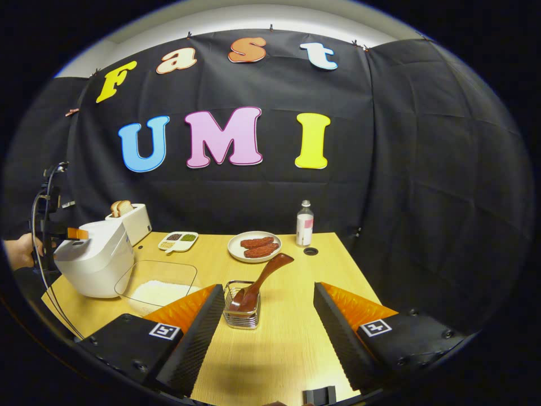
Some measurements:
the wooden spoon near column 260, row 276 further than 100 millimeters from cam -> Yes
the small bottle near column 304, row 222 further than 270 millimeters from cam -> Yes
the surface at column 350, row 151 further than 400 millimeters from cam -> Yes
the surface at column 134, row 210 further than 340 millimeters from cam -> Yes
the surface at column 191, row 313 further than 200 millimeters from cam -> No
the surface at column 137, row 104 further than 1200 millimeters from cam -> No
